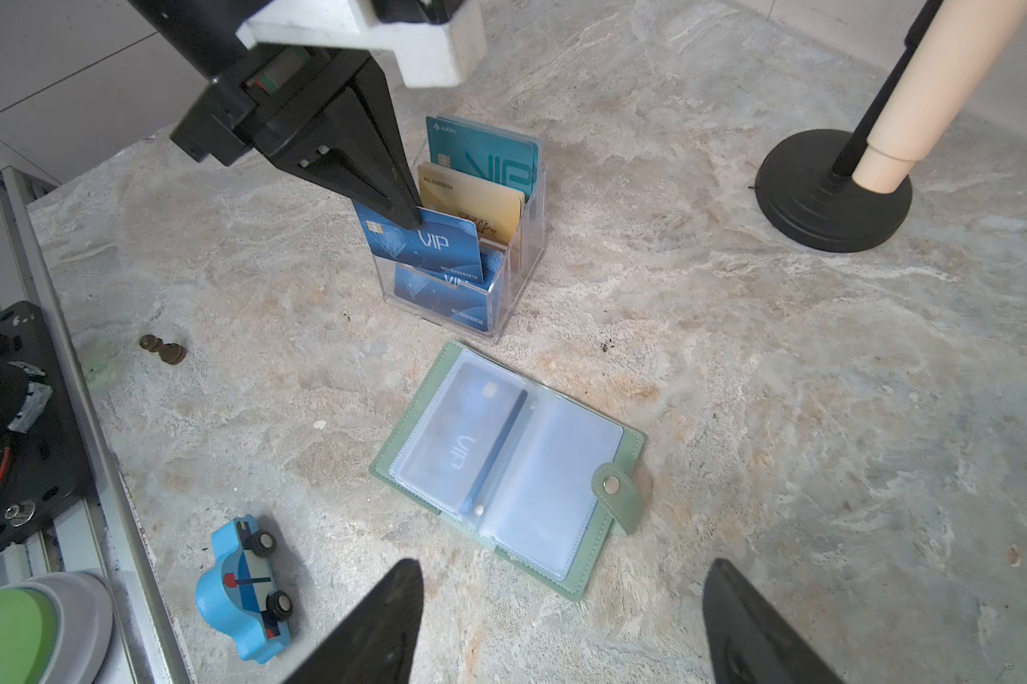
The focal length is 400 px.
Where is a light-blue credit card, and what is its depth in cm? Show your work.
Pixel: (460, 439)
Opposite edges: (427, 418), (498, 454)
Apparent size = √((498 - 427)² + (454 - 418)²) = 80 px
Real size ≈ 5.5 cm
Distance from the camera = focal length × real size / apparent size = 400 × 5.5 / 80 = 27.5 cm
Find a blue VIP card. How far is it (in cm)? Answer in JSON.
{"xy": [429, 246], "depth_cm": 27.2}
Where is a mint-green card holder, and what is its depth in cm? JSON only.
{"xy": [615, 512], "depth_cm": 23.3}
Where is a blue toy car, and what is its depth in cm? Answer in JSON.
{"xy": [243, 587], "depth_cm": 22.9}
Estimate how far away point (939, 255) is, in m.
0.311
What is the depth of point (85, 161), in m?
0.469
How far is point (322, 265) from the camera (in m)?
0.354
